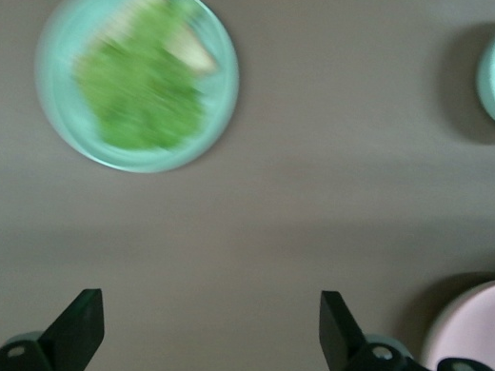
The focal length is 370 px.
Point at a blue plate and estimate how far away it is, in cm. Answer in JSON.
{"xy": [86, 9], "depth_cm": 37.3}
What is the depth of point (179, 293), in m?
0.406
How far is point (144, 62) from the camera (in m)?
0.355
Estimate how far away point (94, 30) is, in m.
0.367
